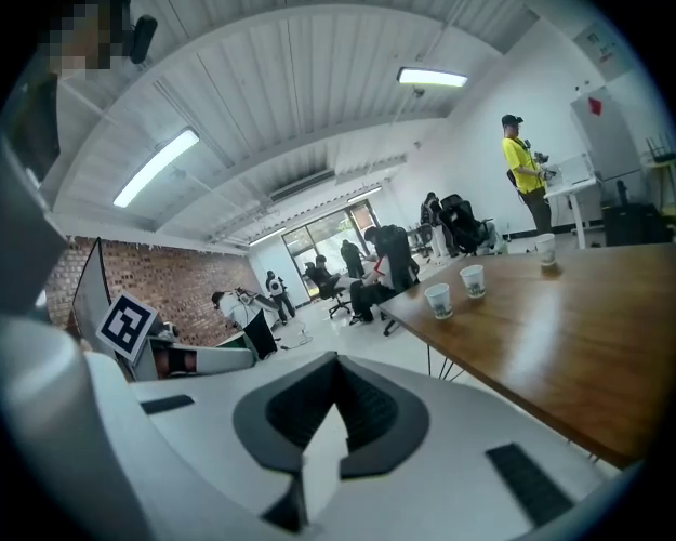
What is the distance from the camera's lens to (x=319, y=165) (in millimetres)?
3043

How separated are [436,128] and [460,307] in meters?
4.408

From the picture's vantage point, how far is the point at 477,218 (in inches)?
112.83

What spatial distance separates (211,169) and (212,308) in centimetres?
251.4

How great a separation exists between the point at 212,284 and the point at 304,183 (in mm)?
2886

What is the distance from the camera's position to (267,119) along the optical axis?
146.9 cm

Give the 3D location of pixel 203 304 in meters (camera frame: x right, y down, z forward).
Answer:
(-2.527, 0.657, 2.551)

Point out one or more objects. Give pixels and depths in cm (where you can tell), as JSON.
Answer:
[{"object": "table", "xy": [581, 326]}, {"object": "cups", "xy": [438, 302], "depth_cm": 43.1}]

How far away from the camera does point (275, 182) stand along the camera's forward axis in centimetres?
291.1

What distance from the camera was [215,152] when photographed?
4.976ft

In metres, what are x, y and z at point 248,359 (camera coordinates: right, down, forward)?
(-0.118, 0.119, 0.186)

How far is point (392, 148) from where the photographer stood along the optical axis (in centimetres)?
344.9

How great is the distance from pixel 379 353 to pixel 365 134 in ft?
11.737

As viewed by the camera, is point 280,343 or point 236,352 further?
point 280,343

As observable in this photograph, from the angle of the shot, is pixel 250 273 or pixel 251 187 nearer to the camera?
pixel 251 187

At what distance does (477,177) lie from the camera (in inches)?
95.88

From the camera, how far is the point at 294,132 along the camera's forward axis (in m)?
1.890

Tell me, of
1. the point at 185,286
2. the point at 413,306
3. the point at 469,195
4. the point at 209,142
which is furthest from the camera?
the point at 469,195
